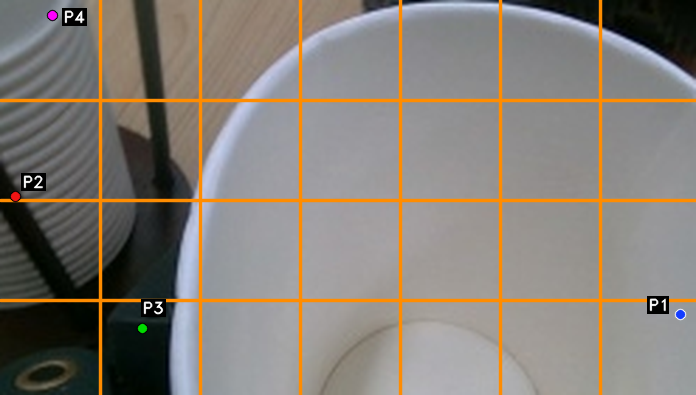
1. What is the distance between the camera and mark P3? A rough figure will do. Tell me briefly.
That's 70 mm.
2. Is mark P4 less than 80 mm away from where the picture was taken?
No
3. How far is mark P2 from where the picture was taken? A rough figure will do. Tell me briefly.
Maybe 154 mm.
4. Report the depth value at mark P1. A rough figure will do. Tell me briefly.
77 mm, roughly.
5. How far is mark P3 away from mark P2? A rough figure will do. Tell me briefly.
They're about 102 mm apart.
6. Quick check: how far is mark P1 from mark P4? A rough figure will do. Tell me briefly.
~154 mm
